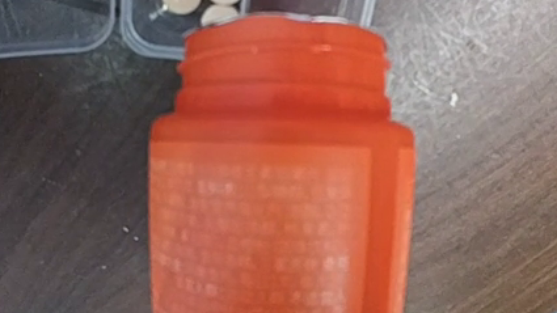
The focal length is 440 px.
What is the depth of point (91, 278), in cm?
19.0
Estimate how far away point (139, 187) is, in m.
0.159
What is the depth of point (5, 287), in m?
0.201
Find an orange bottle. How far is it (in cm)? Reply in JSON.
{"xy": [283, 168], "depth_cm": 6.3}
